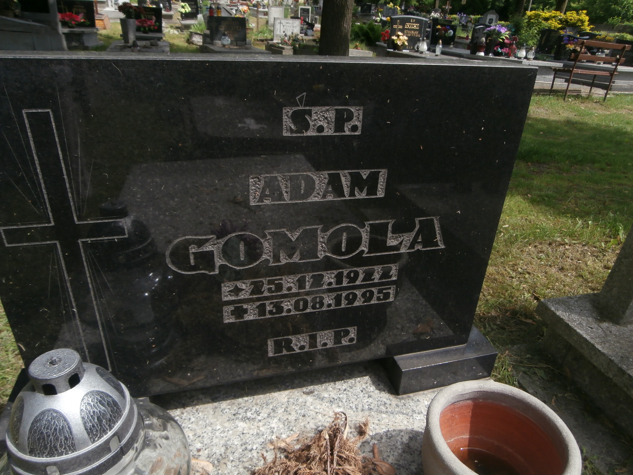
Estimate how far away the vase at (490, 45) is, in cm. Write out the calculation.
Edges: (492, 37), (487, 55)
Actual size ~ 38.1 cm
Apparent size = sqrt((492 - 487)**2 + (55 - 37)**2) = 19 px
Focal length ~ 440 px
Depth = focal length * actual size / apparent size = 440 * 38.1 / 19 = 882.3 cm
